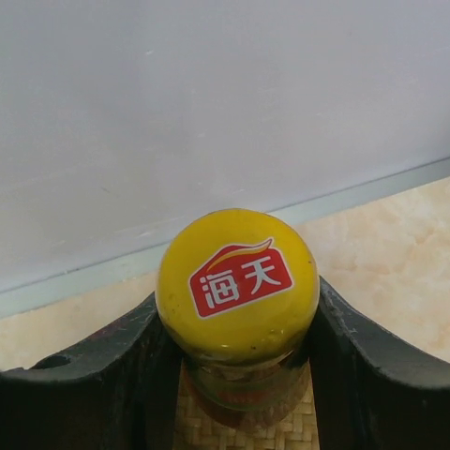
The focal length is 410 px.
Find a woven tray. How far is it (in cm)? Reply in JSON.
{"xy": [198, 424], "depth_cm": 23.9}
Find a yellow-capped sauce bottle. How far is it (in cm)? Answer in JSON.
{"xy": [236, 290], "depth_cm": 9.4}
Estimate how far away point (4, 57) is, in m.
0.158
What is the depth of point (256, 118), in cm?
23.8
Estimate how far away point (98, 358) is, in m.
0.075
